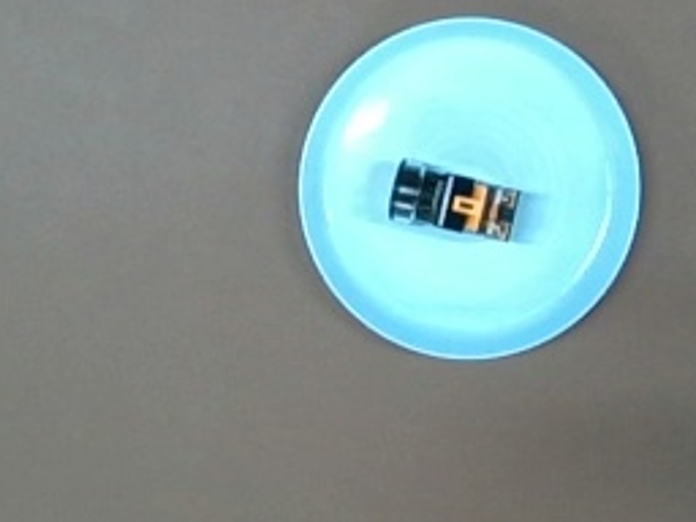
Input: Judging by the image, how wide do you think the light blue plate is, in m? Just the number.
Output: 0.185
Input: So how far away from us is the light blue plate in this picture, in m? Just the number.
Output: 0.583
